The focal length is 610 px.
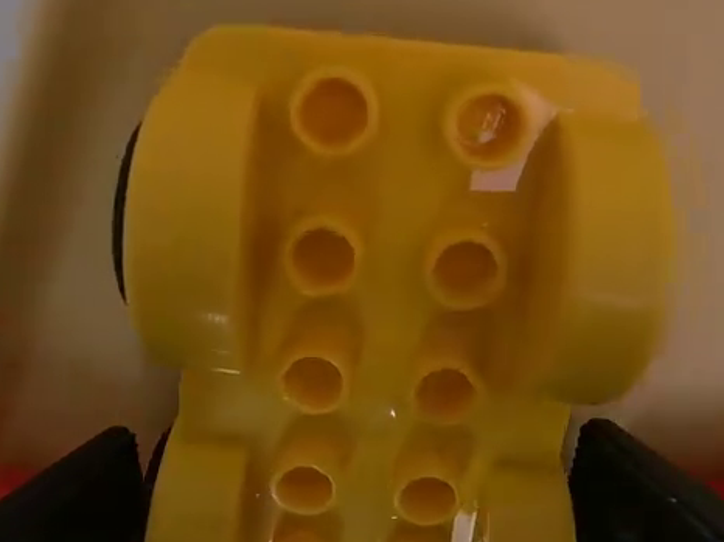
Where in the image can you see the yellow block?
(392,247)

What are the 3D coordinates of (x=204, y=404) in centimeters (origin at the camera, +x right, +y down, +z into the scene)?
(-2.0, 1.7, 7.6)

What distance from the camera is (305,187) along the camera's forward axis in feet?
0.22

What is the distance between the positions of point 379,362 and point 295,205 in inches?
0.85

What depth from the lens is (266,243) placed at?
6.9 cm

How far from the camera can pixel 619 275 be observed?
0.201ft

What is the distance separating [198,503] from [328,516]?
0.056 feet

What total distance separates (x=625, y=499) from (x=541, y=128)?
1.80 inches

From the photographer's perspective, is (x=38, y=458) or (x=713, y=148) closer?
(x=713, y=148)

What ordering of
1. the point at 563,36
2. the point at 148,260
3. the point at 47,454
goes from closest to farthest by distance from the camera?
the point at 148,260
the point at 563,36
the point at 47,454

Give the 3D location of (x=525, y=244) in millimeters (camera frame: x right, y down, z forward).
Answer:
(18, -3, 69)

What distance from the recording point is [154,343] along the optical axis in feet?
0.21

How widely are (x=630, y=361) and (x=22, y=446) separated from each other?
0.11m

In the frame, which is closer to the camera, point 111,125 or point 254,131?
point 254,131

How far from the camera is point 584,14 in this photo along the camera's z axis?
82 millimetres

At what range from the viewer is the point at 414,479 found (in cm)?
7.6

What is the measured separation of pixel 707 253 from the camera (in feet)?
0.31

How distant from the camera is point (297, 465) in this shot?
2.95 inches
